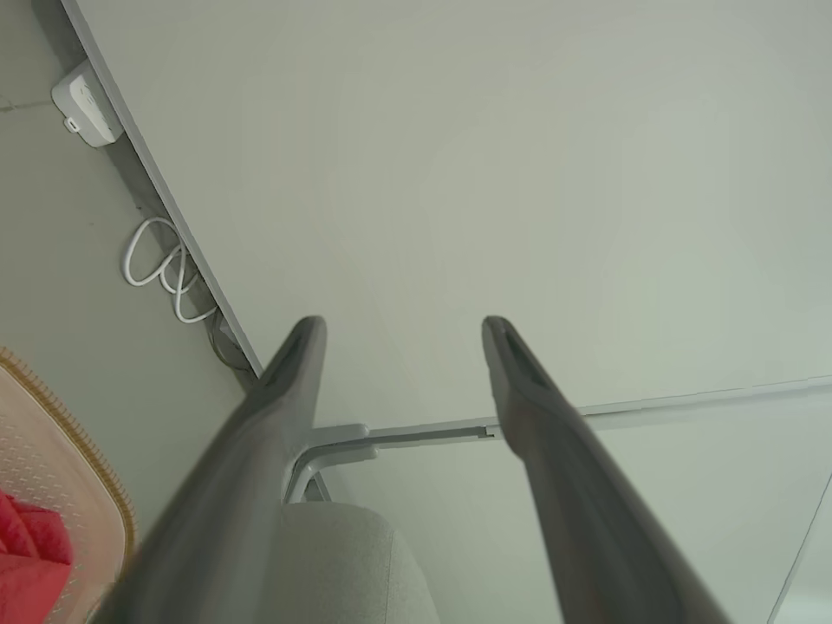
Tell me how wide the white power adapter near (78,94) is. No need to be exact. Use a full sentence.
To grasp the white power adapter near (78,94), the gripper must open about 6 cm.

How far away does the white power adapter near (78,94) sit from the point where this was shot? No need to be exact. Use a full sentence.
The depth of the white power adapter near (78,94) is 57 cm.

